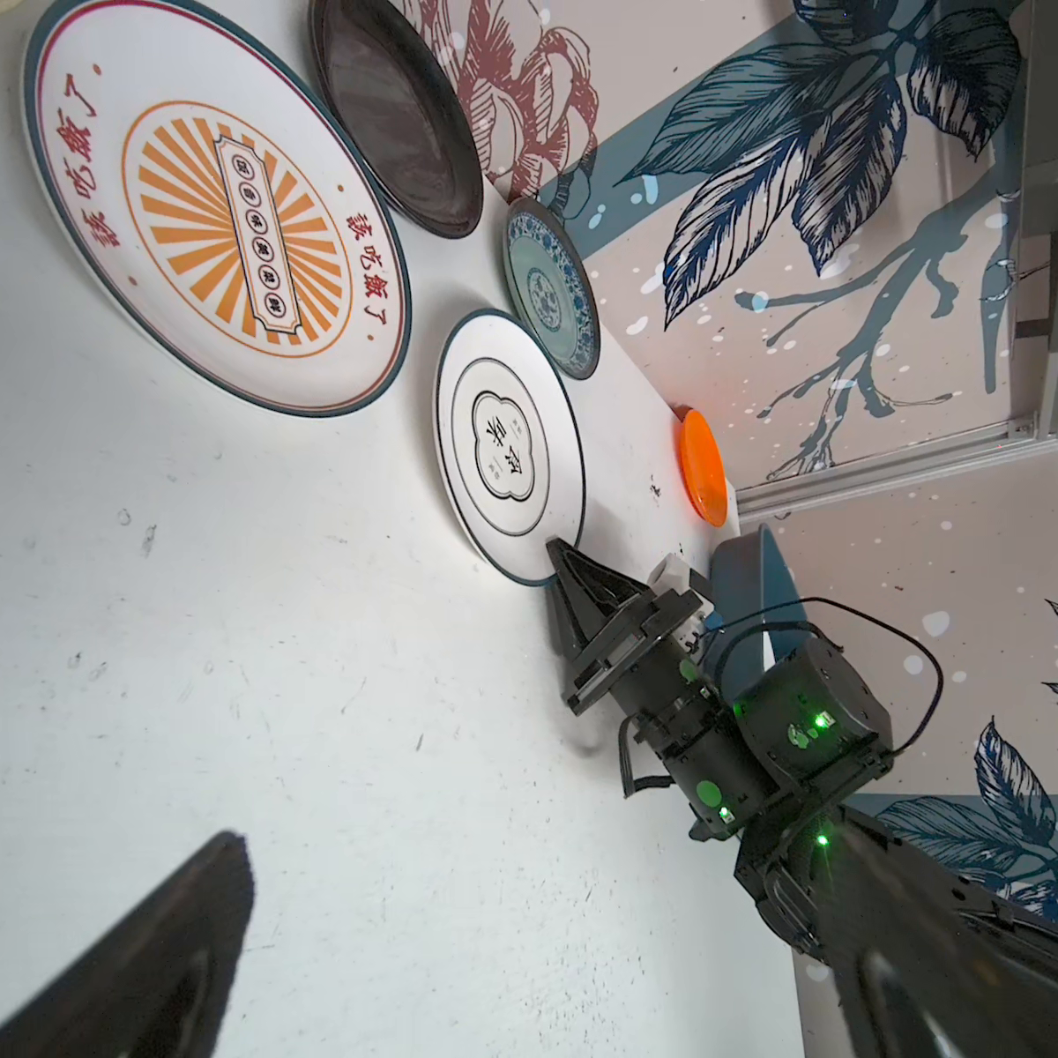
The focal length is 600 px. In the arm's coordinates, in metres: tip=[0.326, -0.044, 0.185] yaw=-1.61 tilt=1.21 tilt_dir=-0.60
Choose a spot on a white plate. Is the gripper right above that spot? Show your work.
White plate: pixel (510, 450)
Going straight down, the gripper lands at: (65, 847)
Gap right in the image ≈ 0.206 m
Gap up in the image ≈ 0.231 m
Image right, in the arm's axes = (cos(yaw), sin(yaw)) = (cos(-1.61), sin(-1.61)) = (-0.039, -0.999)
Image up, in the arm's axes = (-sin(yaw), cos(yaw)) = (0.999, -0.039)
Move = gap right × image right + gap up × image up = 0.206 × (-0.039, -0.999) + 0.231 × (0.999, -0.039) = (0.223, -0.215) m
Target = tip + move = (0.326, -0.044) + (0.223, -0.215) = (0.549, -0.259) m
Length of the move = √(0.223² + (-0.215)²) = 0.310 m
Lined up (within 0.02 m)? 0.310 ≥ 0.02, so no
